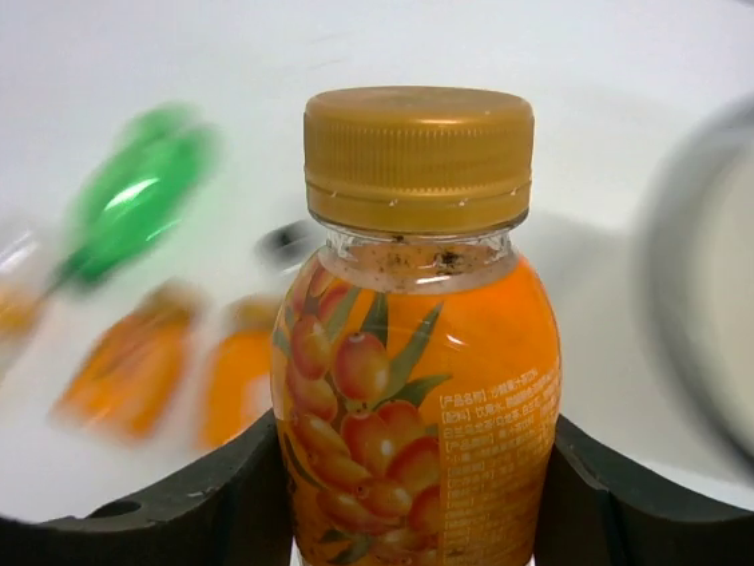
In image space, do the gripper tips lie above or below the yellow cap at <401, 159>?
Below

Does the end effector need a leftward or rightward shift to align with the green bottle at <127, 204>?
Left

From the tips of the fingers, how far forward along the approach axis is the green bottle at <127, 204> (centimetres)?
27.4 centimetres

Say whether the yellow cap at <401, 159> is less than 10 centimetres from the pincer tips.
Yep

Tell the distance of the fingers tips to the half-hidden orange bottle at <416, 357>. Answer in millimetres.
68 millimetres

